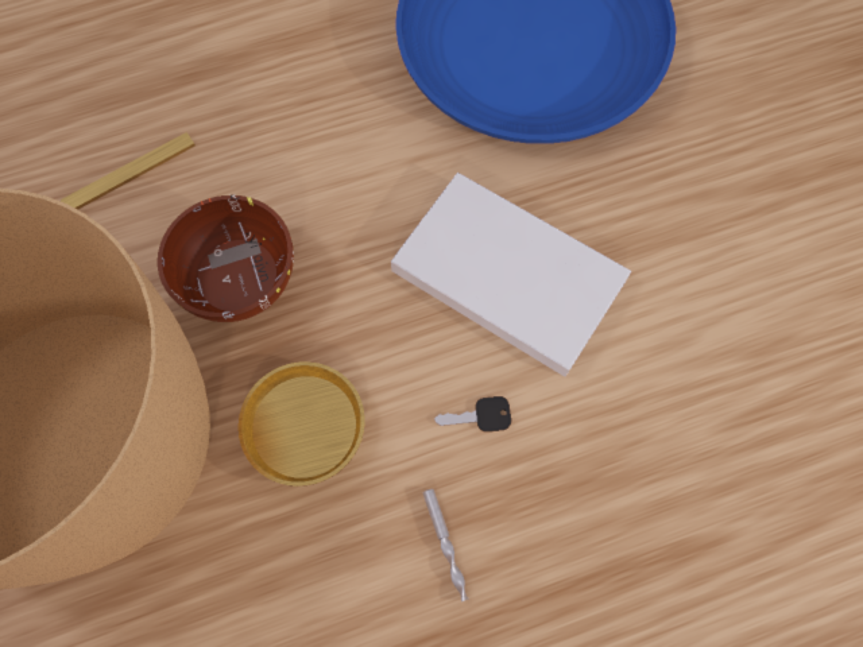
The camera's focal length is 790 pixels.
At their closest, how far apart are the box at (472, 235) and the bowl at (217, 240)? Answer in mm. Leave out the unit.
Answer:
62
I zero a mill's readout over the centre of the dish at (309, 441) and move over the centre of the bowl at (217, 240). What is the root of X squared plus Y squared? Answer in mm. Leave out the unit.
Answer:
112
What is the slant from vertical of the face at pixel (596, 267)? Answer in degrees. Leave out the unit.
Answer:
90
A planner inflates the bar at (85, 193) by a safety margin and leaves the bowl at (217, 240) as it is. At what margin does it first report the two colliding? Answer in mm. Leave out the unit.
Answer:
71
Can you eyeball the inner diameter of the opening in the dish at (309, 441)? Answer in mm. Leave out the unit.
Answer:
72
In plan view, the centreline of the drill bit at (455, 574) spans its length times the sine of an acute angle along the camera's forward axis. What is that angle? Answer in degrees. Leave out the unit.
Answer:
71
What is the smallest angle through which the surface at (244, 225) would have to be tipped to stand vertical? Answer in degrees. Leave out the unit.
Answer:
33
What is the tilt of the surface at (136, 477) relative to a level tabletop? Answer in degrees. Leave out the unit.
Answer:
89
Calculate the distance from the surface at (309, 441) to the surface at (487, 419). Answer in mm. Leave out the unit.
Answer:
109
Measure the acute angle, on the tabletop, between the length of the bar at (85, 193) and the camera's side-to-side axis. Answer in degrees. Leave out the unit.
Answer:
34
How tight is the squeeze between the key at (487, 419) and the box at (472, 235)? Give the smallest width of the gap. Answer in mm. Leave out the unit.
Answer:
33
